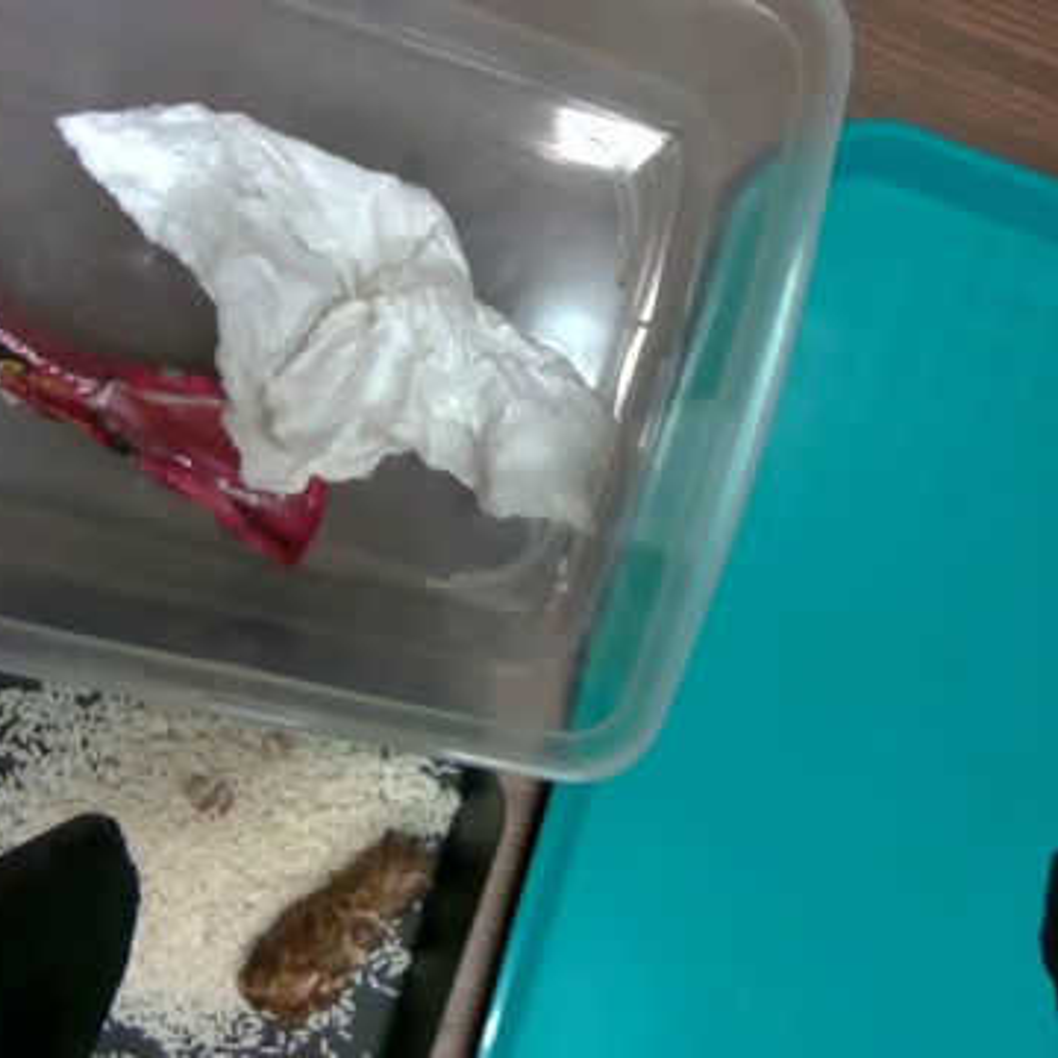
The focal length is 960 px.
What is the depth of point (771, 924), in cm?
34.8
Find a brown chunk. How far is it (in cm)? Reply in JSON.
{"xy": [312, 950], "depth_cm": 30.0}
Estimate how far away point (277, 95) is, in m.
0.280
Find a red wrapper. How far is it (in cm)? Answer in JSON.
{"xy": [151, 409], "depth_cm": 25.5}
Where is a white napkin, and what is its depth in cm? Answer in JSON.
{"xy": [377, 368], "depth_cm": 26.6}
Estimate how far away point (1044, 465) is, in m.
0.336
